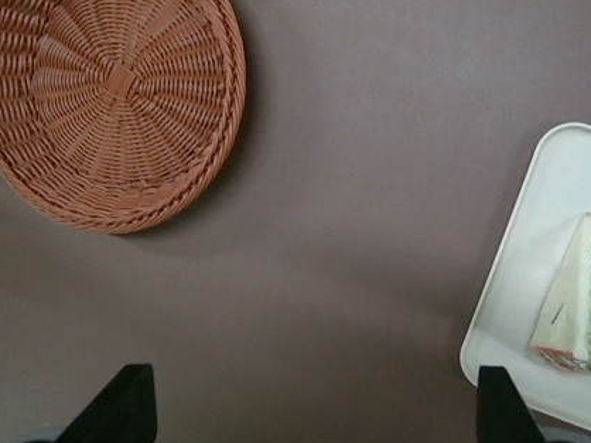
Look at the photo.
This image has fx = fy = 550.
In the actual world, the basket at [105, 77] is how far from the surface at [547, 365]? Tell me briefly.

Approximately 20.4in.

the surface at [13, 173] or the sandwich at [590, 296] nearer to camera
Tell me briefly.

That's the sandwich at [590, 296].

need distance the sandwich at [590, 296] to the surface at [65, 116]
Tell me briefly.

~21.0in

